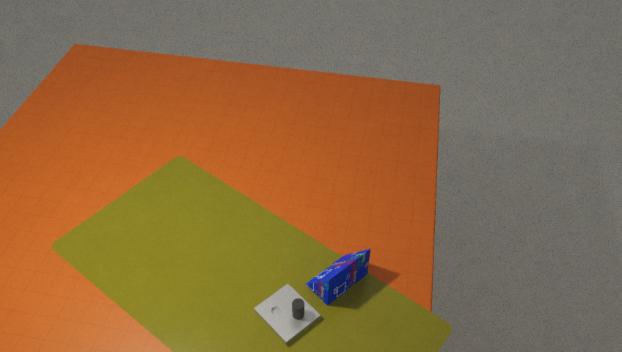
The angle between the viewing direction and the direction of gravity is 45 deg.
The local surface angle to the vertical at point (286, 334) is 89 deg.
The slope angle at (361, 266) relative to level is 90 deg.
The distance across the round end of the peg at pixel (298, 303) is 2 centimetres.
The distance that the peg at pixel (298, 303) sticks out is 3 centimetres.
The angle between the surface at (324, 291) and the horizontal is 90 deg.
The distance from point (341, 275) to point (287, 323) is 11 centimetres.
